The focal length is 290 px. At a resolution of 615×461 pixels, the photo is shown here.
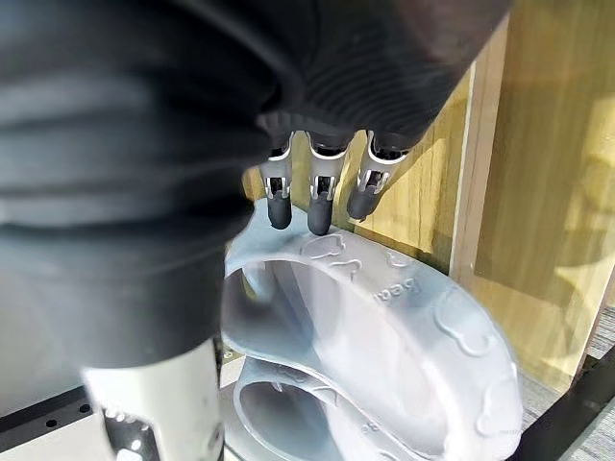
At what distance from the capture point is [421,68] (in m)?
0.065

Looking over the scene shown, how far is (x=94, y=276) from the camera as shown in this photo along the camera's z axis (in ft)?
0.147

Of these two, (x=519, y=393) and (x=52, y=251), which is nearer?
(x=52, y=251)

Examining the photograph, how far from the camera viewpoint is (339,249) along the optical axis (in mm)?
171

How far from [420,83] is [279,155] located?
0.216 feet

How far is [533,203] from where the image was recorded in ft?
0.700

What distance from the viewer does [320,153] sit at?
5.12 inches

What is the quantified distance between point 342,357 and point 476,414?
0.074 metres

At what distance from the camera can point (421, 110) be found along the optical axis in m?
0.080

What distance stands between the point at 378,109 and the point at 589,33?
7.41 inches

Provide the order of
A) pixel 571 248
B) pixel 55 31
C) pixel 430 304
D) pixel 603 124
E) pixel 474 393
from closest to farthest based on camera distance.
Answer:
pixel 55 31 → pixel 474 393 → pixel 430 304 → pixel 603 124 → pixel 571 248

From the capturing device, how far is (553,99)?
18.4cm

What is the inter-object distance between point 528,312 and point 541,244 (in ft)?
0.198

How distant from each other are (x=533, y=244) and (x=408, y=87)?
0.723ft

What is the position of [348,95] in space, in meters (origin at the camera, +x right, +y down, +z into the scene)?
(0.012, -0.034, 0.068)

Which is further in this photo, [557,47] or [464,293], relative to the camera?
[557,47]

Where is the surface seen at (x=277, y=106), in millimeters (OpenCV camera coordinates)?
(-4, -27, 58)

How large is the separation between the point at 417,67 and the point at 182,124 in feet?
0.175

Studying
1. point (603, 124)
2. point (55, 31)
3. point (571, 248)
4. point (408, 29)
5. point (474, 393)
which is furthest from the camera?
point (571, 248)

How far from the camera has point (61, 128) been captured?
3.6 centimetres

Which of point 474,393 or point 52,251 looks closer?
point 52,251

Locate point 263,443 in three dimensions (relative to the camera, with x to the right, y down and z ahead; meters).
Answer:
(-0.027, 0.162, 0.234)

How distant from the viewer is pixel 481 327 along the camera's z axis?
5.35 inches
